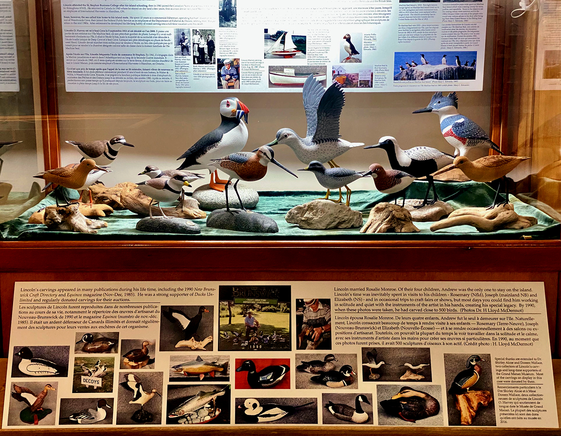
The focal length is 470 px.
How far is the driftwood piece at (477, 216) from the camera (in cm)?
172.2
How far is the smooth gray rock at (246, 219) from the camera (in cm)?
173.2
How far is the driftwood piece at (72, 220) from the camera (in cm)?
170.0
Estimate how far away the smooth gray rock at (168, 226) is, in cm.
171.0
